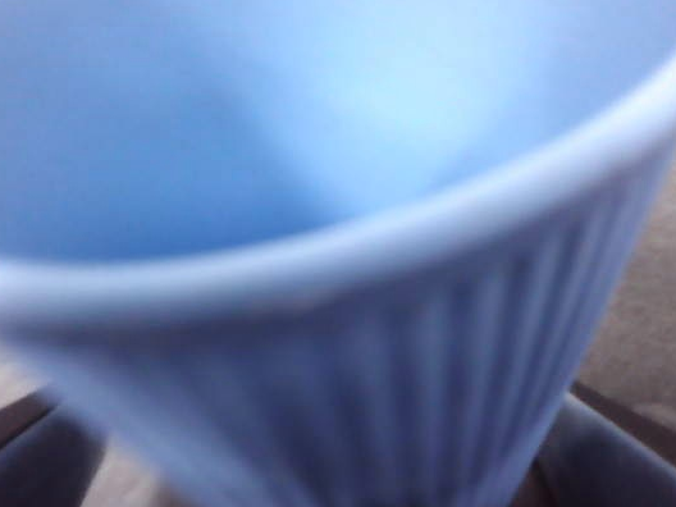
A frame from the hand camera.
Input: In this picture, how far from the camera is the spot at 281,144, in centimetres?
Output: 11.1 centimetres.
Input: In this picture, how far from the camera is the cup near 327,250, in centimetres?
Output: 4.8 centimetres.
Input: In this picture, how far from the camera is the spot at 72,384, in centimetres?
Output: 5.4 centimetres.
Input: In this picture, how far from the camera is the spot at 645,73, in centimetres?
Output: 6.2 centimetres.
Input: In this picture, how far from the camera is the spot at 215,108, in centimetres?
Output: 10.1 centimetres.
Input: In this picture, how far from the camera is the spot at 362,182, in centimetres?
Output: 11.6 centimetres.
